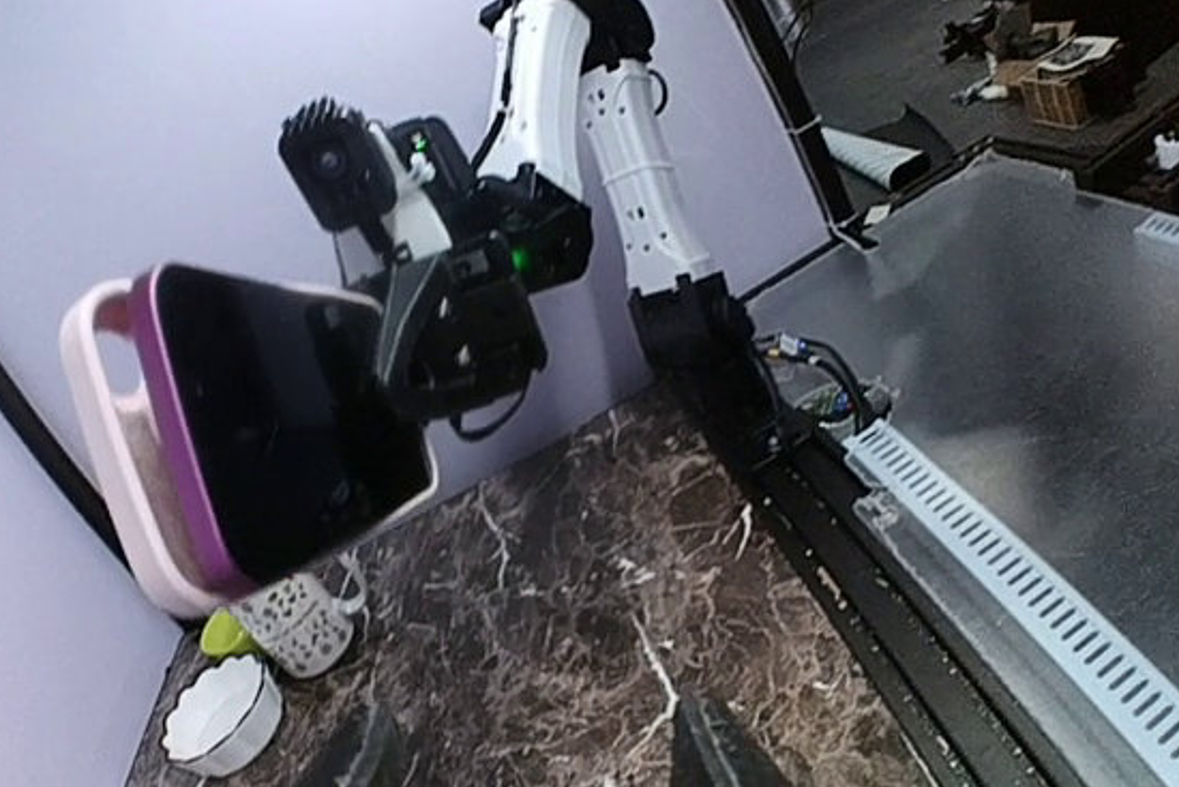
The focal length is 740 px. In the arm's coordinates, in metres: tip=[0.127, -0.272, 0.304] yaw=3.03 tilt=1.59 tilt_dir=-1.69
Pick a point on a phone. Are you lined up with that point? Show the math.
Phone: at (292, 459)
Where the gripper would land if lowered vertically: below the image
Gap right in the image ≈ -0.052 m
Gap up in the image ≈ 0.079 m
Image right, in the arm's axes = (cos(yaw), sin(yaw)) = (cos(3.03), sin(3.03)) = (-0.994, 0.111)
Image up, in the arm's axes = (-sin(yaw), cos(yaw)) = (-0.111, -0.994)
Move = gap right * image right + gap up * image up = -0.052 * (-0.994, 0.111) + 0.079 * (-0.111, -0.994) = (0.043, -0.084) m
Goal = tip + move = (0.127, -0.272) + (0.043, -0.084) = (0.170, -0.356) m
Length of the move = sqrt(0.043^2 + (-0.084)^2) = 0.094 m
Lined up (within 0.02 m)? 0.094 >= 0.02, so no
